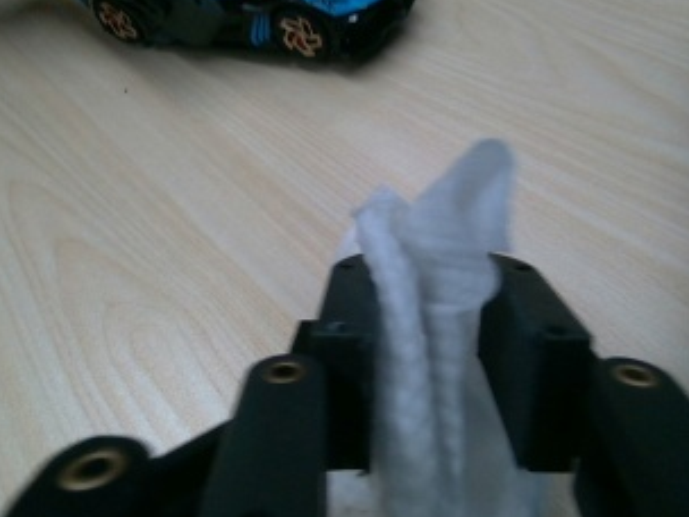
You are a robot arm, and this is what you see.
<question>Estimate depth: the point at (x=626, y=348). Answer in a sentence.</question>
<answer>It's about 12.0 centimeters away.</answer>
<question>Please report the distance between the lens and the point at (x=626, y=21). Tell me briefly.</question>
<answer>Depth: 18.4 centimeters.</answer>
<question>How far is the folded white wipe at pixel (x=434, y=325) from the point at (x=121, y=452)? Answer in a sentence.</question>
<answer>It's about 5.3 centimeters.</answer>
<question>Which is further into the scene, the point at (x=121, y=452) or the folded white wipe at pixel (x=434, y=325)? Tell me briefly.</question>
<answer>Farther: the folded white wipe at pixel (x=434, y=325)</answer>
